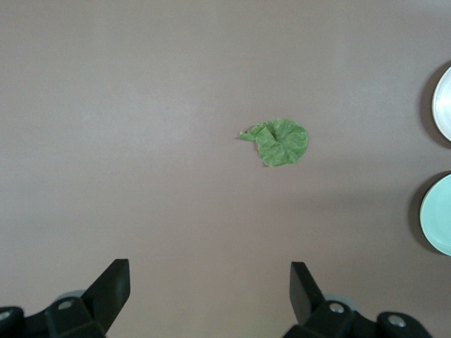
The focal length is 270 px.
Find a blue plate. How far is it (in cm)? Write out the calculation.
Position in the image: (435, 207)
Edges: (435, 183), (435, 248)
Apparent size = 248 − 183 = 65 px
Actual size ≈ 14.7 cm
Depth = focal length × actual size / apparent size = 270 × 14.7 / 65 = 61.1 cm
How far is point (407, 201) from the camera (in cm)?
61.5
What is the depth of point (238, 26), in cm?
58.6
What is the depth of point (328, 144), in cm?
60.8
